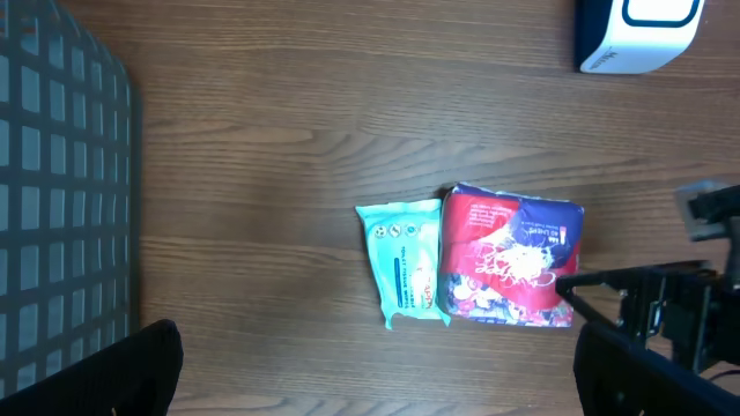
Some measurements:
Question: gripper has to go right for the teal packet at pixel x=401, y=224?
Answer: Yes.

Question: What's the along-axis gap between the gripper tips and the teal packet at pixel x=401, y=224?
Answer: Approx. 26.1 cm.

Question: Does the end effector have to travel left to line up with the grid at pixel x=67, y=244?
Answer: Yes.

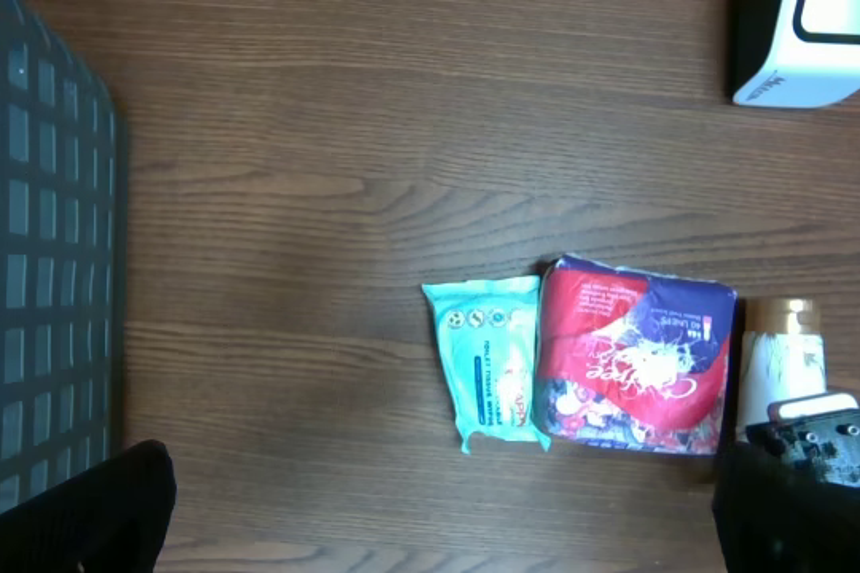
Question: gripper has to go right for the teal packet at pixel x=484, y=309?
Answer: Yes.

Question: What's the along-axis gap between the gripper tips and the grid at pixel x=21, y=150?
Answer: Approx. 18.9 cm.

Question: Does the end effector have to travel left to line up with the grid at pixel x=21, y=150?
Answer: Yes.

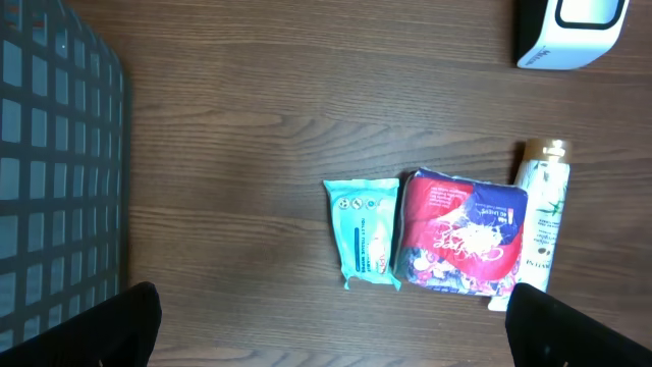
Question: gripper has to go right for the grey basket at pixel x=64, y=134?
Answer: No.

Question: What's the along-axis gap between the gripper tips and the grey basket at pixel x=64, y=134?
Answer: Approx. 17.5 cm.

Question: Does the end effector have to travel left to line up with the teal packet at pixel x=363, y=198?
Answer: No.

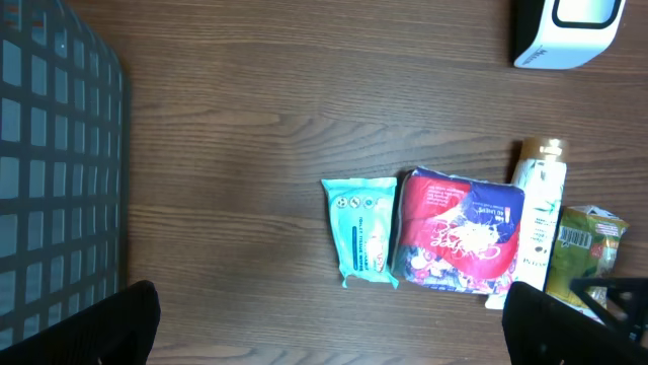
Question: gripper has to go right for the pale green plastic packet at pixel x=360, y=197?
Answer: Yes.

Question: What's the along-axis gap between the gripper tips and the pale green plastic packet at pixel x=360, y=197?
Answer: Approx. 26.4 cm.

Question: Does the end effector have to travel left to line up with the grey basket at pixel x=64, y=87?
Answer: Yes.

